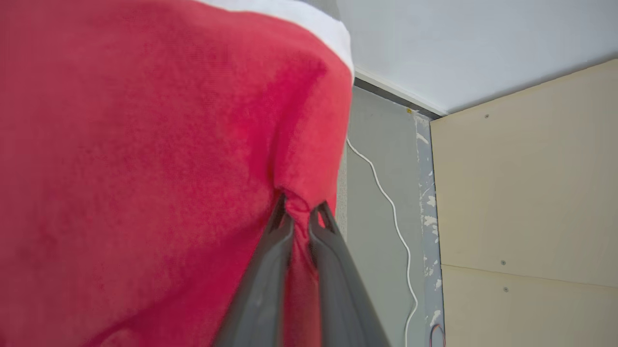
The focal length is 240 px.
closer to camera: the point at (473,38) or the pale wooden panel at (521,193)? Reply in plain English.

Between the pale wooden panel at (521,193) and the point at (473,38), the nearer to the camera turns out to be the point at (473,38).

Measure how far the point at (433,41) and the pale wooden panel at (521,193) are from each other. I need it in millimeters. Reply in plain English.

The Euclidean distance from the point at (433,41) to the pale wooden panel at (521,193) measures 466mm.

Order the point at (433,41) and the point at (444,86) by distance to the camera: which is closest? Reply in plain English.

Of the point at (433,41) and the point at (444,86), the one in front from the camera's view is the point at (433,41).

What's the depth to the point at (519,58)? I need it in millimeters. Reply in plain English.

The point at (519,58) has a depth from the camera of 562mm.

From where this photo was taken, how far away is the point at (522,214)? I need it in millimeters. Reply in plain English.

The point at (522,214) appears at a camera distance of 623mm.

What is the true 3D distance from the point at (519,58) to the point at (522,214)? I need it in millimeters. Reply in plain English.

Going straight from the point at (519,58) to the point at (522,214) covers 405mm.

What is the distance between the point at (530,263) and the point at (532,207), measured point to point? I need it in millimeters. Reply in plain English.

As the crow flies, the point at (530,263) to the point at (532,207) is 149mm.

